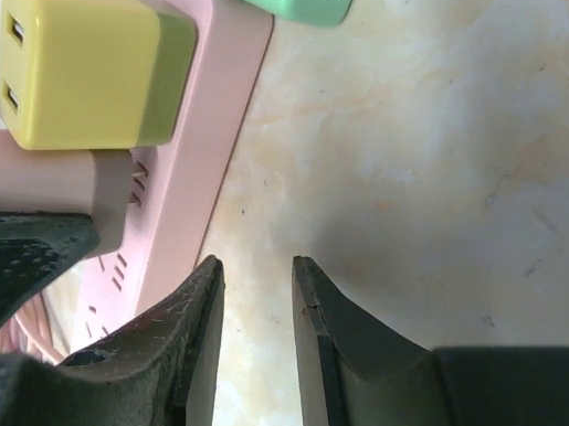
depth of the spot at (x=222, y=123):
15.8 centimetres
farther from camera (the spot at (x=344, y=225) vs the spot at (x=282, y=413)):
the spot at (x=282, y=413)
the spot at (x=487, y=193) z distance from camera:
11.2 centimetres
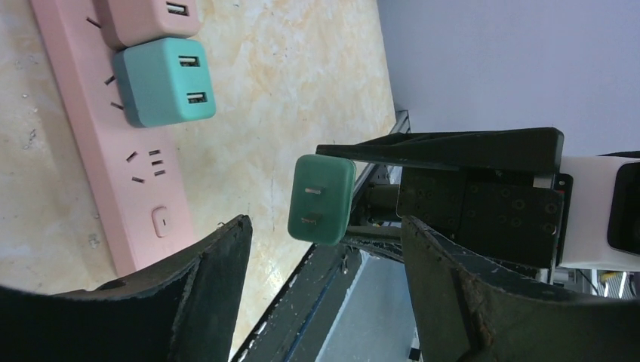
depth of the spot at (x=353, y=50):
51.4 centimetres
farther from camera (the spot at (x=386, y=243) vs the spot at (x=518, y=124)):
the spot at (x=518, y=124)
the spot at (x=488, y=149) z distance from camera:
17.0 centimetres
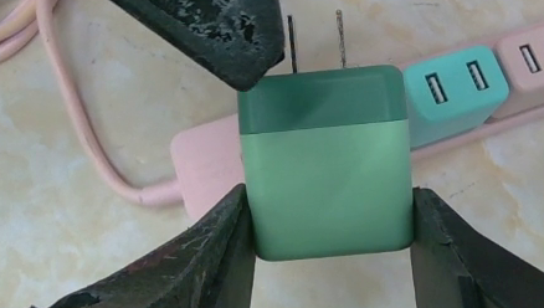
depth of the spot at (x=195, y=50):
9.4 centimetres
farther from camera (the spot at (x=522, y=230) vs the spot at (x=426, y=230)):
the spot at (x=522, y=230)
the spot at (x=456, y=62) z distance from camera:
20.2 centimetres
